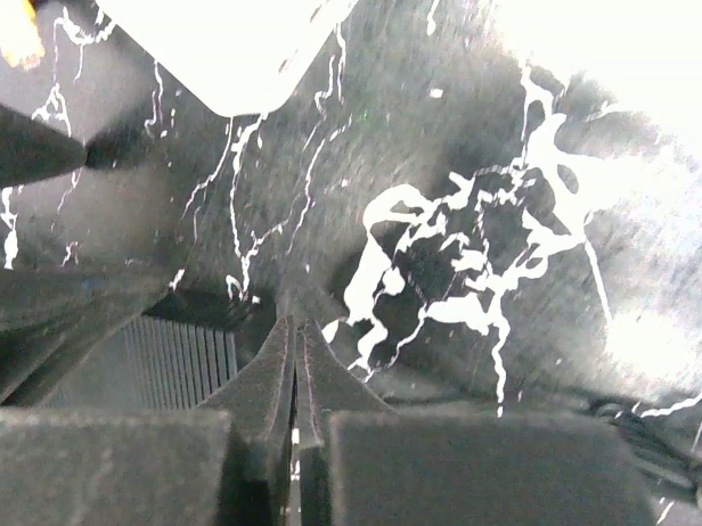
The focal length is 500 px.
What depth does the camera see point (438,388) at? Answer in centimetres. The depth is 17.1 centimetres.
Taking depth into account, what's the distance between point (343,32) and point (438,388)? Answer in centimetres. About 11.8 centimetres, straight-line.
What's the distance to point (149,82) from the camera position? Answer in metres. That's 0.175 metres.
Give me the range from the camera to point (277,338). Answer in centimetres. Somewhere near 12.1 centimetres.
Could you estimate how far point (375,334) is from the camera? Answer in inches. About 6.8 inches.
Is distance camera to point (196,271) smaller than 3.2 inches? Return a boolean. false
